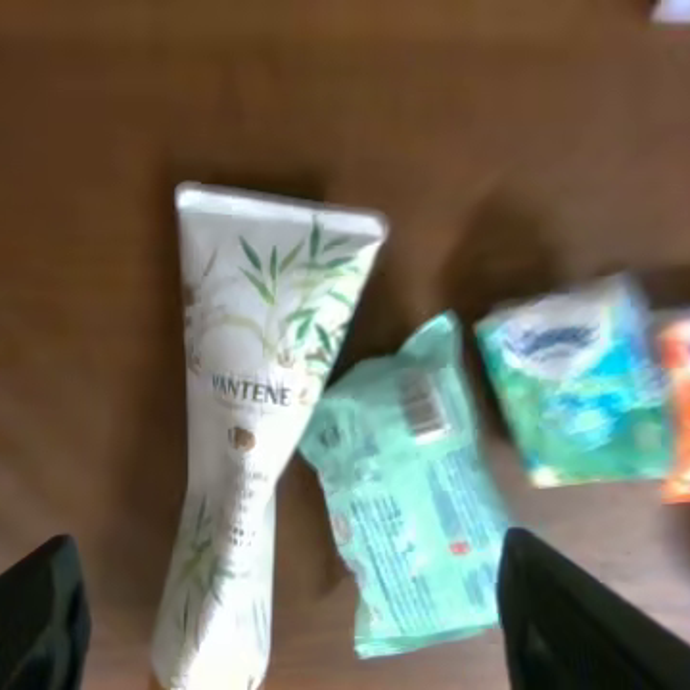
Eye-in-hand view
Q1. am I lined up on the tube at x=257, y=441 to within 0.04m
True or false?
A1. False

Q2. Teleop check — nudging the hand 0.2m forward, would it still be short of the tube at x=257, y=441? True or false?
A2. False

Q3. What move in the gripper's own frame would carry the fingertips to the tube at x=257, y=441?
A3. 0.012m left, 0.052m down and 0.107m forward

